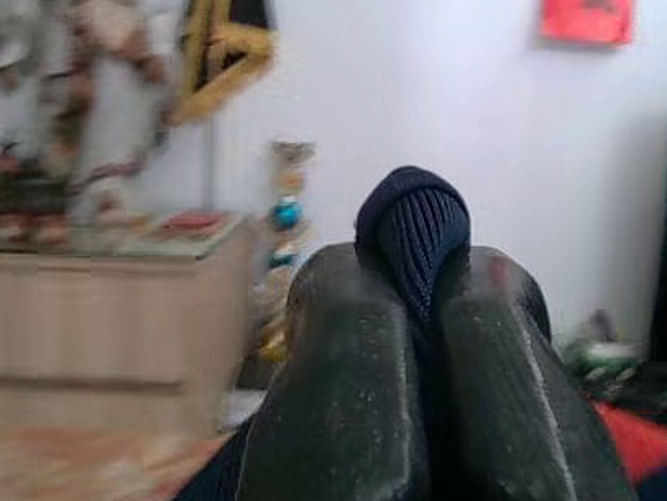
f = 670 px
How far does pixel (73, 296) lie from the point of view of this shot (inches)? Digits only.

34.8

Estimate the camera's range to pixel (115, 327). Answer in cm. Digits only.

89.1

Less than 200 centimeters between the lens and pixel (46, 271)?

yes

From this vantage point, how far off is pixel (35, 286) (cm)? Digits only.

88.0

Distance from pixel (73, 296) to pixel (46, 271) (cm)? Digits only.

4.5

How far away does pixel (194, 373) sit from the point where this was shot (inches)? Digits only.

36.5

